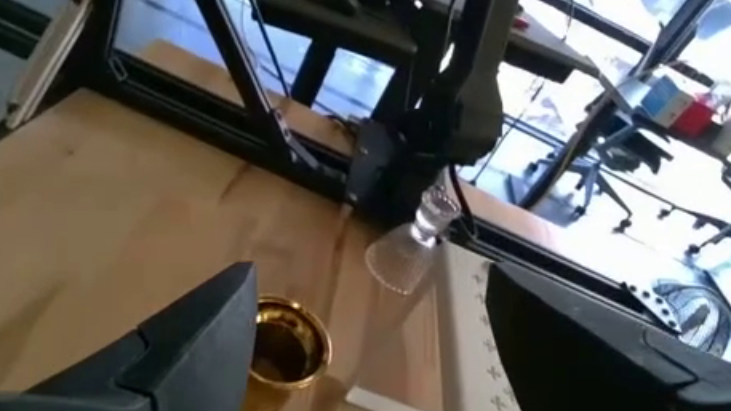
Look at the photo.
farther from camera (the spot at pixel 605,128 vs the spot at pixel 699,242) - the spot at pixel 699,242
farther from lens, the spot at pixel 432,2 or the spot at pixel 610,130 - the spot at pixel 610,130
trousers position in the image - not in the image
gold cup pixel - 285,344
